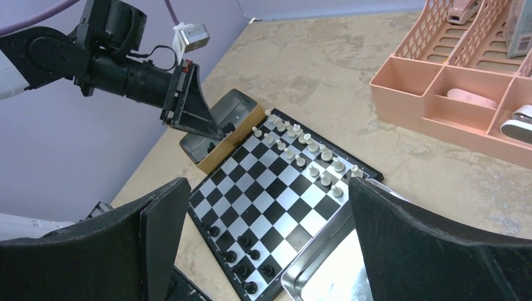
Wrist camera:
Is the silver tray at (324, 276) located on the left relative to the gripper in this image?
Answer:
no
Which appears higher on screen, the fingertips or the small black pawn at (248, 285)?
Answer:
the fingertips
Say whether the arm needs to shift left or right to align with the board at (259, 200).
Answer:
left
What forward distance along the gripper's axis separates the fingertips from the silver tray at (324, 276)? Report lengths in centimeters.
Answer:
2.4 cm
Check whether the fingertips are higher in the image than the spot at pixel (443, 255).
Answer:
yes
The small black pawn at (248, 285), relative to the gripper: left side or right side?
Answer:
left
